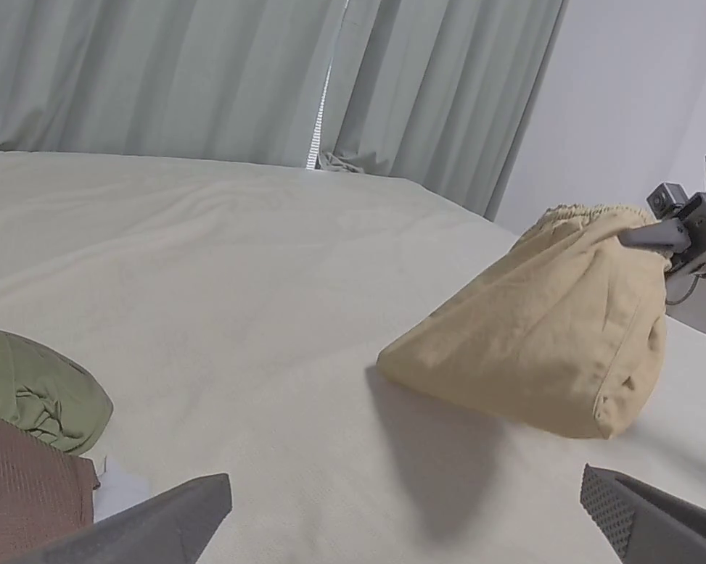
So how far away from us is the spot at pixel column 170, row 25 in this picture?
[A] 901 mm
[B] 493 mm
A
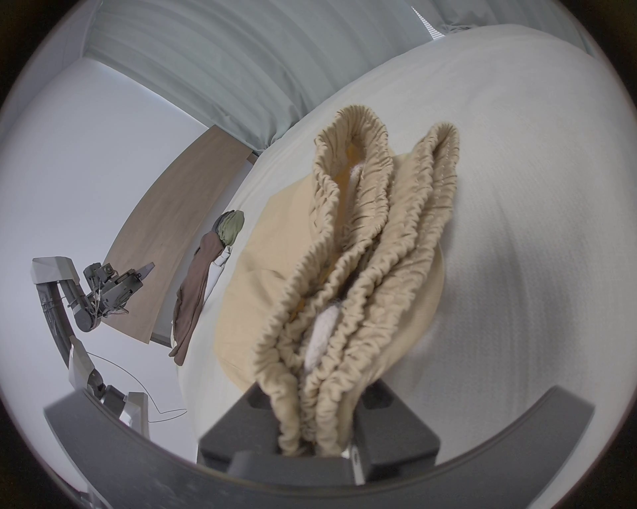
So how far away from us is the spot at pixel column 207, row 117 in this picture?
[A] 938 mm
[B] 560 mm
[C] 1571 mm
A
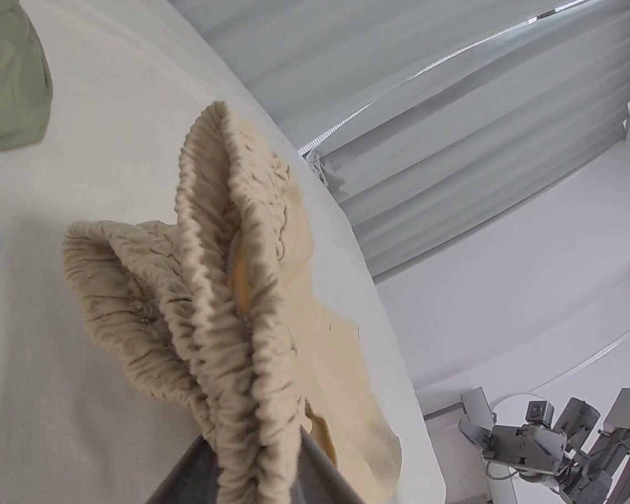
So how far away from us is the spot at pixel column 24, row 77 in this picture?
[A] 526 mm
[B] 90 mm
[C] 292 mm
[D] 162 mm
B
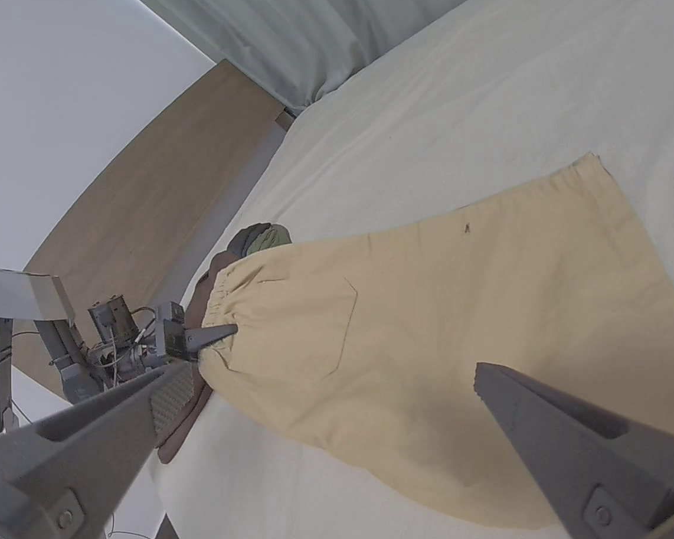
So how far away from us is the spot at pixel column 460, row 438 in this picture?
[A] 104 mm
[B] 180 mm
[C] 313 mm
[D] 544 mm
B
